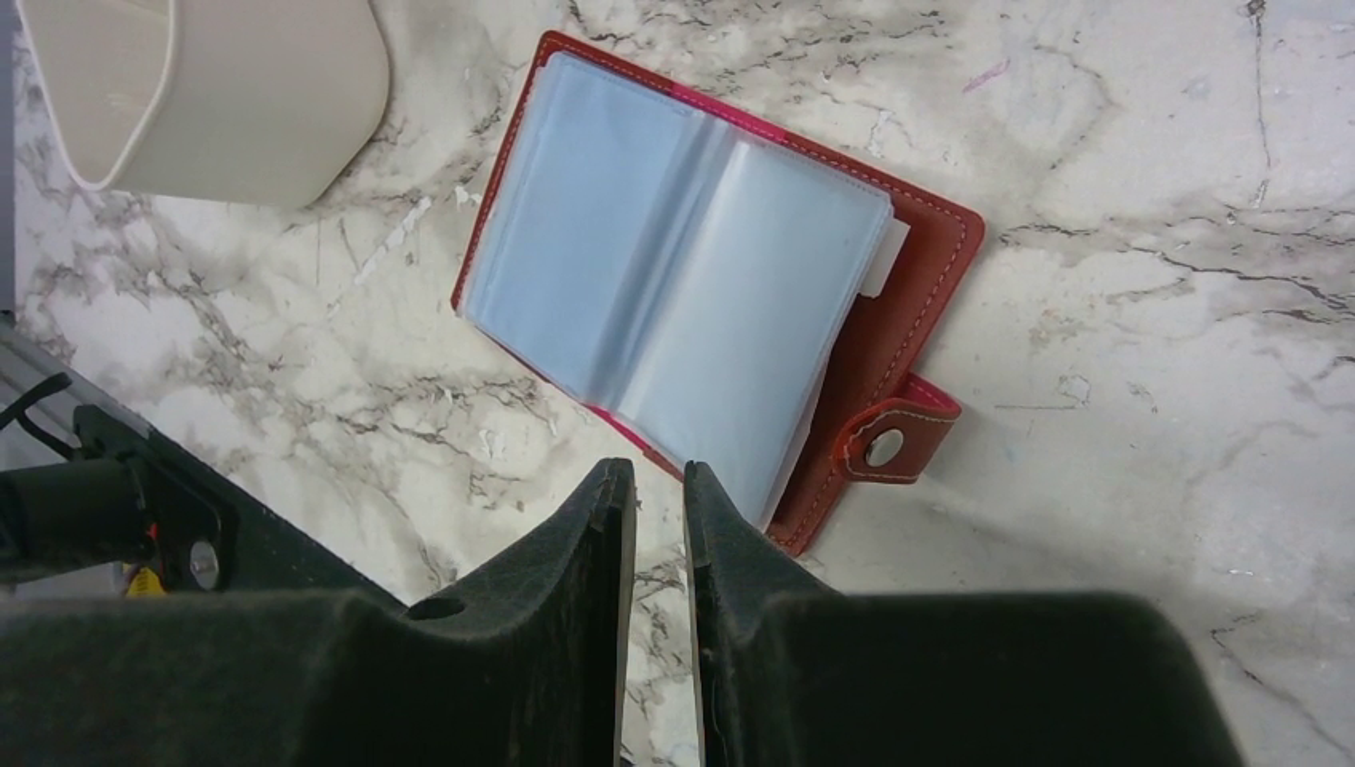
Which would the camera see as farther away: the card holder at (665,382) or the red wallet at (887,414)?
card holder
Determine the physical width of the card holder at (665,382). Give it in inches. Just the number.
4
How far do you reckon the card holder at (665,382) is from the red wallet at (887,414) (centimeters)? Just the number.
8
